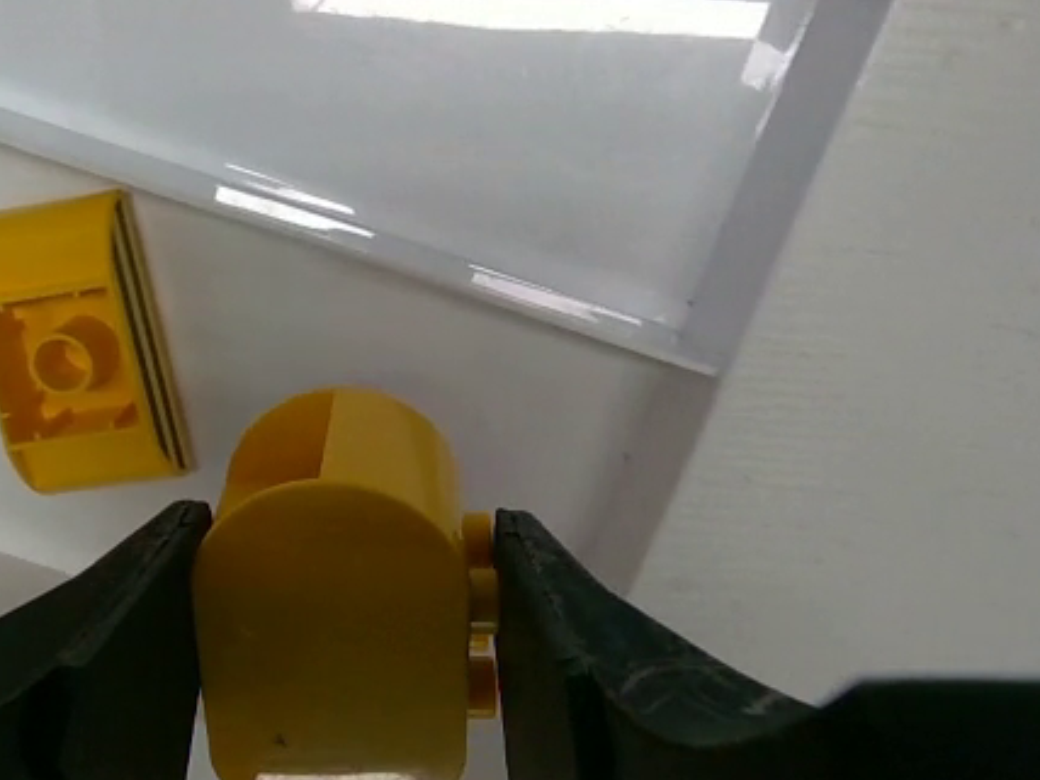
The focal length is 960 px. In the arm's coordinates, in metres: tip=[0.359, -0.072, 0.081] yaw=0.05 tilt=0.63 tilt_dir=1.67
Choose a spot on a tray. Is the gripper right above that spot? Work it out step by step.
Tray: pixel (793, 122)
Going straight down, the gripper lands at: (353, 529)
Error right in the image ≈ 0.084 m
Error up in the image ≈ 0.064 m
Image right, in the arm's axes = (cos(yaw), sin(yaw)) = (cos(0.05), sin(0.05)) = (0.999, 0.050)
Image up, in the arm's axes = (-sin(yaw), cos(yaw)) = (-0.050, 0.999)
Move = error right * image right + error up * image up = 0.084 * (0.999, 0.050) + 0.064 * (-0.050, 0.999) = (0.081, 0.068) m
Target = tip + move = (0.359, -0.072) + (0.081, 0.068) = (0.440, -0.004) m
Distance to move = sqrt(0.081^2 + 0.068^2) = 0.106 m
Lined up (within 0.02 m)? 0.106 >= 0.02, so no
